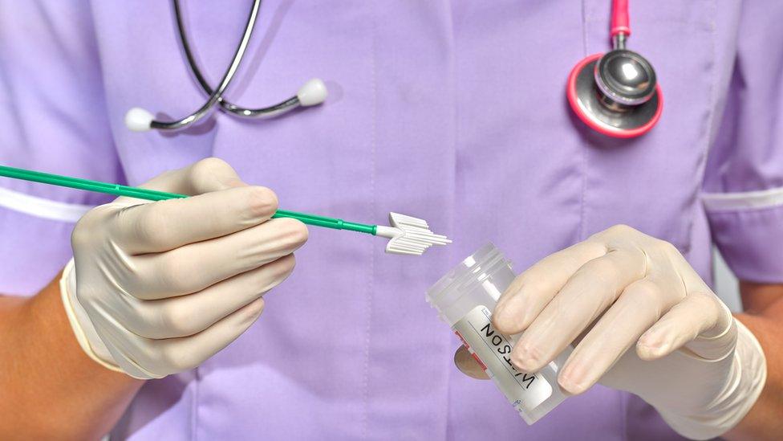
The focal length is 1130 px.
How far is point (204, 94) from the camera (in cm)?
52.7
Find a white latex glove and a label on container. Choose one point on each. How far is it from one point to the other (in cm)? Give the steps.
White latex glove: pixel (641, 317), depth ≈ 46.1 cm
Label on container: pixel (501, 361), depth ≈ 45.9 cm
Offset across the image ≈ 6.0 cm
Depth offset = 46.1 - 45.9 = 0.2 cm
Straight-line distance = √(offset across the image² + depth offset²) = √(6.0² + 0.2²) = 6.0 cm
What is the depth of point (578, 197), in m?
0.547
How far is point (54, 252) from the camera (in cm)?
57.1
